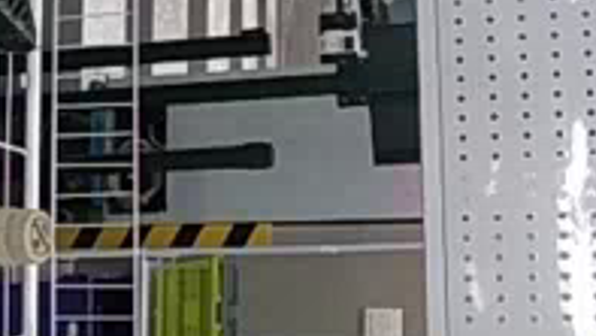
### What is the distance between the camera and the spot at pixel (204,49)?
About 6.0 ft

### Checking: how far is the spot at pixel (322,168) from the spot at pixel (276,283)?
About 1.4 ft

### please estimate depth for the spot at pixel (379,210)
About 7.2 ft

